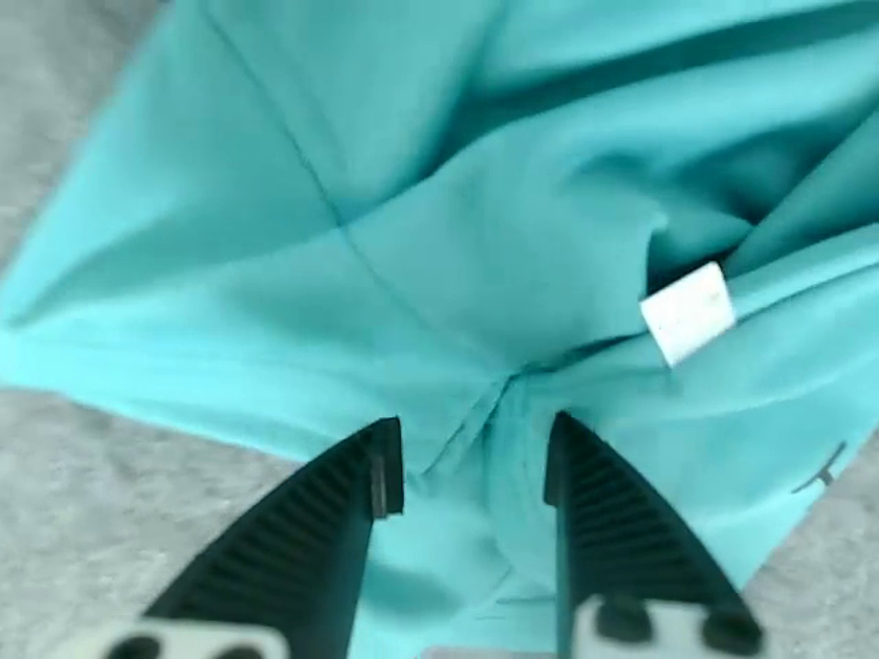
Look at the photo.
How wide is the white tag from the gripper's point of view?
1.9 cm
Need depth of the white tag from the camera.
13.5 cm
